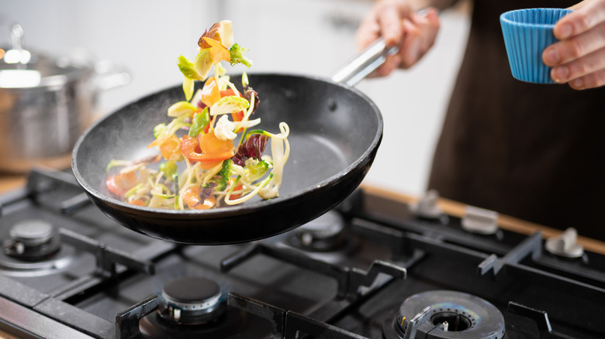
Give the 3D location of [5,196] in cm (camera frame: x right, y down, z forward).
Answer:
(-50, 5, 109)

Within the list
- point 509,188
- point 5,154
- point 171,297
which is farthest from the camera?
point 509,188

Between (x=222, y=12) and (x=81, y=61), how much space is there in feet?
4.98

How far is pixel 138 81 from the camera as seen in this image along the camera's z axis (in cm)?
290

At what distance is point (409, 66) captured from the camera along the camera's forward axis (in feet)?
3.71

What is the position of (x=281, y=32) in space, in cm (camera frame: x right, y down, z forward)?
(-8, -54, 256)

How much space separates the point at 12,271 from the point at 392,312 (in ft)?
1.67

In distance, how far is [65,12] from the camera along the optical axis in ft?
8.13

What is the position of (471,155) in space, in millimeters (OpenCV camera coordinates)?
(381, -32, 1475)

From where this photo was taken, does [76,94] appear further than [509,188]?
No

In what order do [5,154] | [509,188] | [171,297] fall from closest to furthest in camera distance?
[171,297], [5,154], [509,188]

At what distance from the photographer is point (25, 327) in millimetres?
723

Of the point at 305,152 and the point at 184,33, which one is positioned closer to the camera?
the point at 305,152

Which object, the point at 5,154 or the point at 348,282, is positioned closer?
the point at 348,282

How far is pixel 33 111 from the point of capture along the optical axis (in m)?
1.14

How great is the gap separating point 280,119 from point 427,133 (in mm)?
1590

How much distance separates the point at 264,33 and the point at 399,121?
65cm

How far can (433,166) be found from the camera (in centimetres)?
155

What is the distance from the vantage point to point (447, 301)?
0.78 meters

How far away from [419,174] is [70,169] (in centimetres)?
161

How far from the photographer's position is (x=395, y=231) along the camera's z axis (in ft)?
3.18

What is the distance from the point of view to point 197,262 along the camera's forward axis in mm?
922

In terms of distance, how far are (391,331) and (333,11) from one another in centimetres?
179
